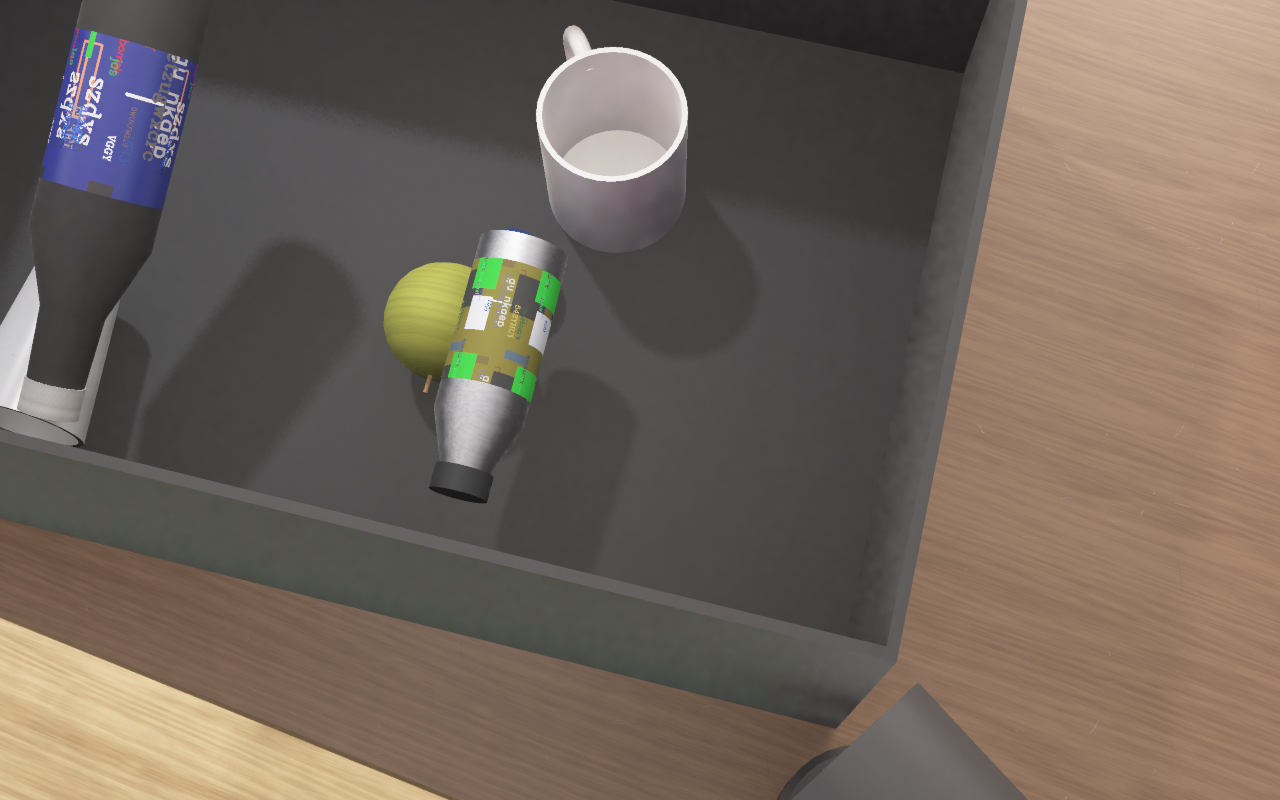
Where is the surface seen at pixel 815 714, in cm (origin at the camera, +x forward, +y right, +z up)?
(75.7, 8.8, -15.7)

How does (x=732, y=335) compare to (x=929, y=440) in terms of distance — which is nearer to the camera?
(x=929, y=440)

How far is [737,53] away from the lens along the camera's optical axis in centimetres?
91.2

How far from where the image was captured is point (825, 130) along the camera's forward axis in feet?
2.935

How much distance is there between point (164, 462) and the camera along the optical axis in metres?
0.836

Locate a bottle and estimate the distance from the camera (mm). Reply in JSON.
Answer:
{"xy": [494, 359], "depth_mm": 749}

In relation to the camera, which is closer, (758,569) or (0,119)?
(758,569)

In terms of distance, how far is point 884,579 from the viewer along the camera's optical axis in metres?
0.653

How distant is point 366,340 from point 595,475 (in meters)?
0.153

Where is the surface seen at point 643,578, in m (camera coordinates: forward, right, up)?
(0.810, 0.002, -0.095)

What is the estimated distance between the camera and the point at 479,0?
92.7 centimetres

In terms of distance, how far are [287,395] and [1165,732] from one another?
504 millimetres

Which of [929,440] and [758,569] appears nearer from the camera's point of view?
[929,440]

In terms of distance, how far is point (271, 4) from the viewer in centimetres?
92.9

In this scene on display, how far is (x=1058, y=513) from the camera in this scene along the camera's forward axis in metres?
0.821

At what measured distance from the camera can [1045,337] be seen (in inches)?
33.61

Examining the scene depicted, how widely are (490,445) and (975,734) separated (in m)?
0.292

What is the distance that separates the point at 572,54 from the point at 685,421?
219mm
